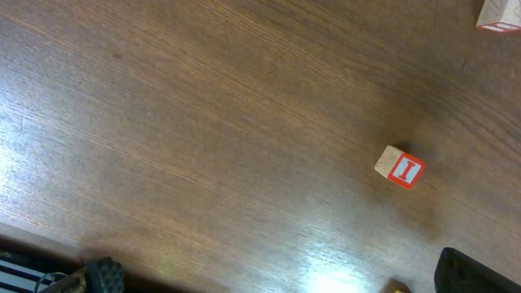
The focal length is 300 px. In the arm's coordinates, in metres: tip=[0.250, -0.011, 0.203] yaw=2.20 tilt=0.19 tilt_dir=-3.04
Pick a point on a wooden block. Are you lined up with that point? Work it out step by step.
Wooden block: pixel (507, 15)
Spot straight below the gripper: (248, 138)
Error right in the picture: about 0.225 m
Error up in the picture: about 0.113 m
Picture right, in the arm's axes = (cos(yaw), sin(yaw)) = (cos(2.20), sin(2.20)) = (-0.589, 0.808)
Picture up, in the arm's axes = (-sin(yaw), cos(yaw)) = (-0.808, -0.589)
Move = error right * picture right + error up * picture up = 0.225 * (-0.589, 0.808) + 0.113 * (-0.808, -0.589) = (-0.224, 0.115) m
Goal = tip + move = (0.250, -0.011) + (-0.224, 0.115) = (0.026, 0.104) m
Length of the move = sqrt((-0.224)^2 + 0.115^2) = 0.252 m
Lined up (within 0.02 m)? 0.252 >= 0.02, so no
